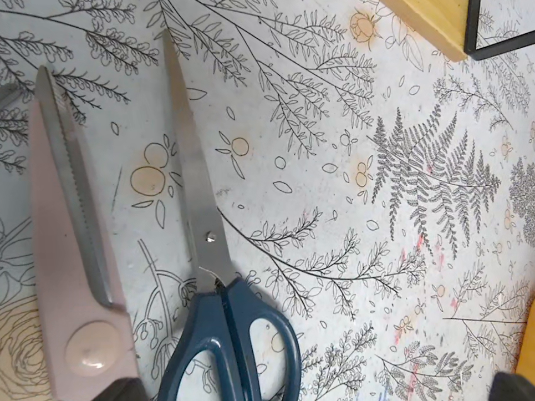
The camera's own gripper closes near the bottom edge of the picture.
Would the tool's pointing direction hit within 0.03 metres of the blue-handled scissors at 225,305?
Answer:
no
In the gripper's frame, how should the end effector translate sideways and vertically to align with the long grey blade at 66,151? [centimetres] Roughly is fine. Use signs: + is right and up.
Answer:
(-8, 4)
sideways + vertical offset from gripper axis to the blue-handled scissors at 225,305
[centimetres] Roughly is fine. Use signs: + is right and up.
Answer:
(-4, -3)
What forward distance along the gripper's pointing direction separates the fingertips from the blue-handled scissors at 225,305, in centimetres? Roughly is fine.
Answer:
5
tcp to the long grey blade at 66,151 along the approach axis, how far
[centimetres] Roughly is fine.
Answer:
5
